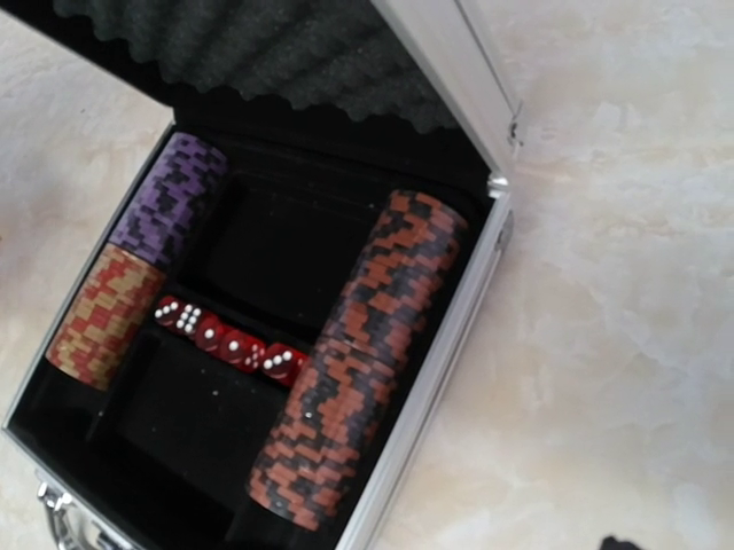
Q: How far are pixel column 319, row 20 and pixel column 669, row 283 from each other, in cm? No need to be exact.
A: My estimate is 18 centimeters.
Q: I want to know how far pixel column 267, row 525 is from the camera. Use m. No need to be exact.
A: I'd estimate 0.23 meters.
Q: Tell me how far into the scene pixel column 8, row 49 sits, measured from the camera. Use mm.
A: Looks like 532 millimeters.
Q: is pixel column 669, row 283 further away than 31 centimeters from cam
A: No.
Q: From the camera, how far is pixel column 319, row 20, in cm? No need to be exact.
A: Pixel column 319, row 20 sits about 18 centimeters away.
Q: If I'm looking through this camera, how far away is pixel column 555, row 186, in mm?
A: Estimated at 268 millimeters.
